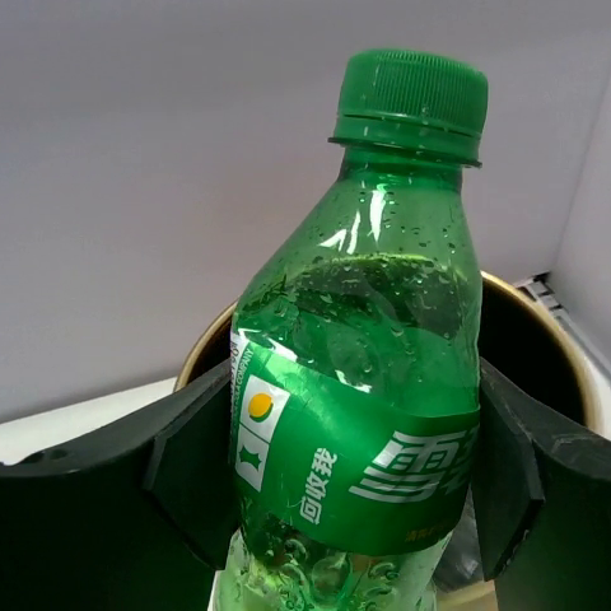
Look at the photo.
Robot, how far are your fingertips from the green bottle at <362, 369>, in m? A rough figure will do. 0.05
